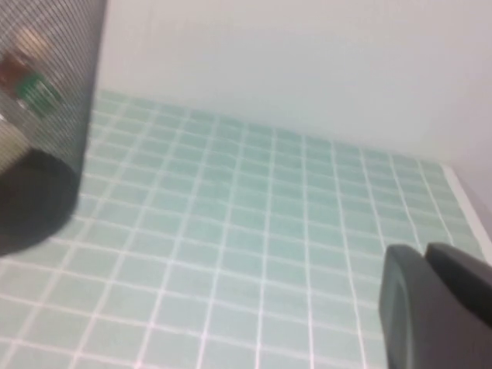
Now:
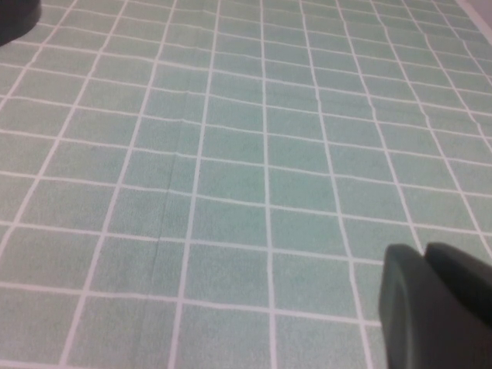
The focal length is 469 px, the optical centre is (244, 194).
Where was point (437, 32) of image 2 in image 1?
[433, 228]
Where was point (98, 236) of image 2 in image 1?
out of view
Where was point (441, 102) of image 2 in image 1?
hidden
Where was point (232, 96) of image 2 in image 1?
[239, 307]
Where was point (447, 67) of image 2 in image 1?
hidden
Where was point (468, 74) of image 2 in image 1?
hidden
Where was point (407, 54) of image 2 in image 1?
hidden
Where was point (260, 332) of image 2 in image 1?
out of view
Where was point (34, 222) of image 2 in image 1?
out of view
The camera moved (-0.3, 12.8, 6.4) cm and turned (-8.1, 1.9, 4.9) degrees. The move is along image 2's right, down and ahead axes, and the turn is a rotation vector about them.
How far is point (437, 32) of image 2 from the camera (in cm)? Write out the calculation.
Same point in image 1: (433, 228)
Lens distortion: small
Without the rotation = (433, 228) rotated by (8.1, -1.9, -4.9) degrees = (415, 146)
Parallax in y = 146 - 32 = 114 px
Pixels from centre = 146 - 194 = -48 px
Depth = (focal length · move down - pixels from centre · move ahead) / parallax = (469 · 12.8 - (-48) · 6.4) / 114 = (6003.2 - (-307.2)) / 114 = 6310.4 / 114 = 55.4 cm
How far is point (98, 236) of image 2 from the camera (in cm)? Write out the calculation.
Same point in image 1: out of view, so can't triangulate
Depth by eye ≈ 27.3 cm
